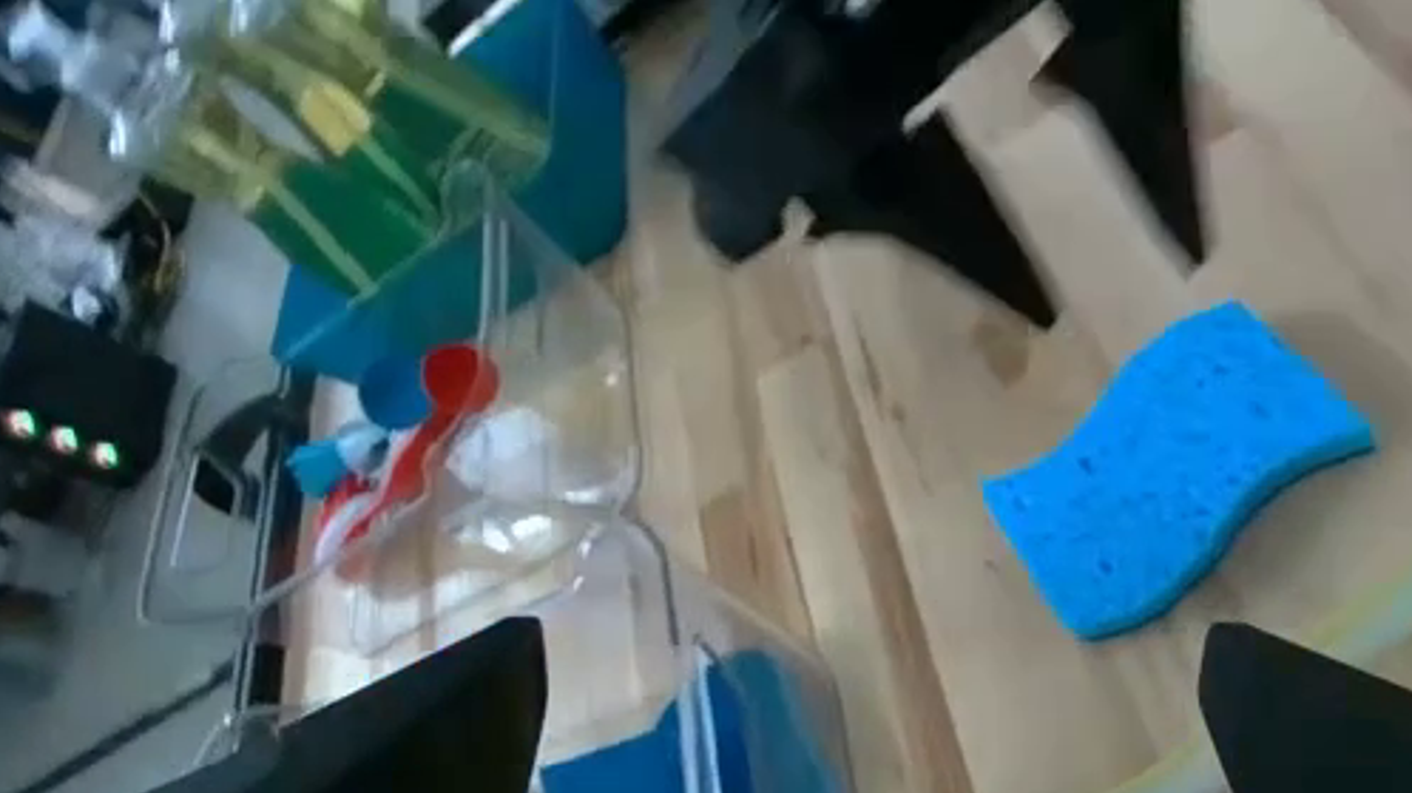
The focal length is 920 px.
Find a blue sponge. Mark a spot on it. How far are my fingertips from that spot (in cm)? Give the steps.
Where the fingertips would meet: at (893, 674), depth ≈ 11.0 cm
Blue sponge: at (1220, 419), depth ≈ 28.5 cm
Ahead = object depth − fingertip depth = 28.5 − 11.0 = 17.5 cm
Right of the fingertips ≈ 11.8 cm
Down from the fingertips ≈ -4.8 cm
Straight-line distance = √(ahead² + right² + down²) = √(17.5² + 11.8² + (-4.8)²) = 21.6 cm
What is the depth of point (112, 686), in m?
2.83
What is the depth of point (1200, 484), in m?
0.28
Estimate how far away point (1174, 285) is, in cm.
33.0
